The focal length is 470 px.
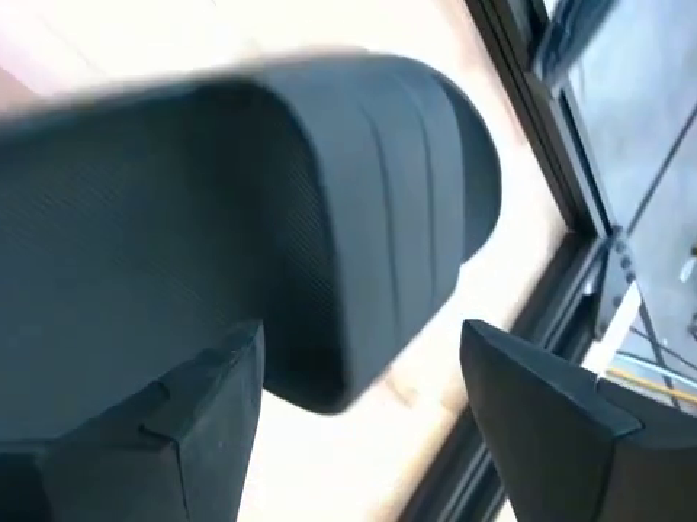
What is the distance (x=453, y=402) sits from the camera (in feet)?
0.92

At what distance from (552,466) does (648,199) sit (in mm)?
2952

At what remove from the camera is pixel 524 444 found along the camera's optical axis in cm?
8.2

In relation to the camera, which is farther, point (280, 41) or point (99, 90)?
point (280, 41)

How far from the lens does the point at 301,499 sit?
0.22 meters

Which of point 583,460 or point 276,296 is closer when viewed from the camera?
point 583,460

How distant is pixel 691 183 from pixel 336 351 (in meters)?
3.40

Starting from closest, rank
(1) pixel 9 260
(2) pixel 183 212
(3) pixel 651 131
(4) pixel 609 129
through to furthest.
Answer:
(1) pixel 9 260 < (2) pixel 183 212 < (4) pixel 609 129 < (3) pixel 651 131

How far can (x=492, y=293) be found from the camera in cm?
27.8

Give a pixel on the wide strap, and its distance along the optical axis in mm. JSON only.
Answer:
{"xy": [302, 218], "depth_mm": 132}

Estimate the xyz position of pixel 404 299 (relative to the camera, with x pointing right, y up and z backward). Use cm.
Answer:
(1.9, -1.3, -16.1)

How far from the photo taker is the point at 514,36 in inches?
8.16

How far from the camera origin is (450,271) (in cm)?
18.0

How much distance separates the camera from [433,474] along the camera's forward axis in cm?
28.3

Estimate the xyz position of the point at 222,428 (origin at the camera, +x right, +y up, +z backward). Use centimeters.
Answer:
(-1.9, -2.5, -7.0)

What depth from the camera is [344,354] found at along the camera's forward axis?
0.476 ft

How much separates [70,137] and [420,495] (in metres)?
0.26

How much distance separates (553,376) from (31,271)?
0.409 ft
